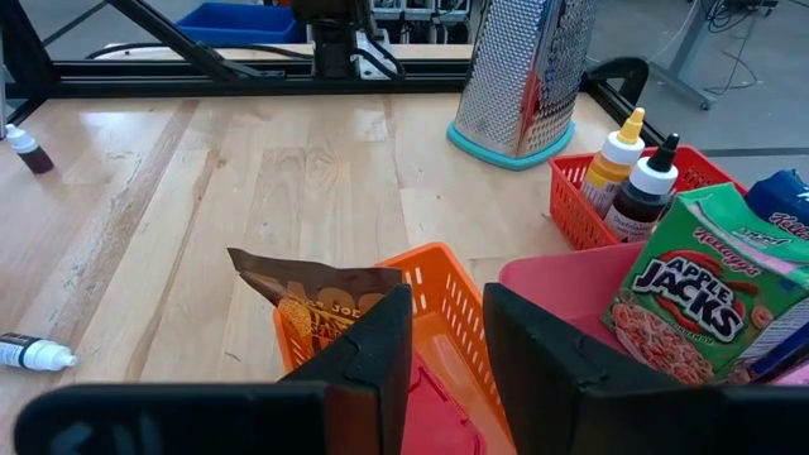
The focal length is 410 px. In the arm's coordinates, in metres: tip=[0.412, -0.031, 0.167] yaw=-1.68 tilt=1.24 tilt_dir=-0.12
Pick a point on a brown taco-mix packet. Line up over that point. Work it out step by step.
Brown taco-mix packet: pixel (321, 296)
Spot straight below the gripper: (427, 436)
Offset right in the image ≈ -0.047 m
Offset up in the image ≈ 0.048 m
Image right, in the arm's axes = (cos(yaw), sin(yaw)) = (cos(-1.68), sin(-1.68)) = (-0.109, -0.994)
Image up, in the arm's axes = (-sin(yaw), cos(yaw)) = (0.994, -0.109)
Move = offset right × image right + offset up × image up = -0.047 × (-0.109, -0.994) + 0.048 × (0.994, -0.109) = (0.053, 0.041) m
Target = tip + move = (0.412, -0.031) + (0.053, 0.041) = (0.465, 0.010) m
Length of the move = √(0.053² + 0.041²) = 0.067 m
Lined up to begin with (within 0.02 m)? 0.067 ≥ 0.02, so no
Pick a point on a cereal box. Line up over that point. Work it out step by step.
Cereal box: pixel (709, 305)
Spot straight below the gripper: (427, 436)
Offset right in the image ≈ 0.159 m
Offset up in the image ≈ 0.075 m
Image right, in the arm's axes = (cos(yaw), sin(yaw)) = (cos(-1.68), sin(-1.68)) = (-0.109, -0.994)
Image up, in the arm's axes = (-sin(yaw), cos(yaw)) = (0.994, -0.109)
Move = offset right × image right + offset up × image up = 0.159 × (-0.109, -0.994) + 0.075 × (0.994, -0.109) = (0.057, -0.166) m
Target = tip + move = (0.412, -0.031) + (0.057, -0.166) = (0.469, -0.197) m
Length of the move = √(0.057² + (-0.166)²) = 0.176 m
Lined up to begin with (within 0.02 m)? 0.176 ≥ 0.02, so no
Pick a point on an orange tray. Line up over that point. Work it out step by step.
Orange tray: pixel (448, 301)
Spot straight below the gripper: (427, 436)
Offset right in the image ≈ 0.020 m
Offset up in the image ≈ 0.107 m
Image right, in the arm's axes = (cos(yaw), sin(yaw)) = (cos(-1.68), sin(-1.68)) = (-0.109, -0.994)
Image up, in the arm's axes = (-sin(yaw), cos(yaw)) = (0.994, -0.109)
Move = offset right × image right + offset up × image up = 0.020 × (-0.109, -0.994) + 0.107 × (0.994, -0.109) = (0.104, -0.032) m
Target = tip + move = (0.412, -0.031) + (0.104, -0.032) = (0.516, -0.063) m
Length of the move = √(0.104² + (-0.032)²) = 0.109 m
Lined up to begin with (within 0.02 m)? 0.109 ≥ 0.02, so no
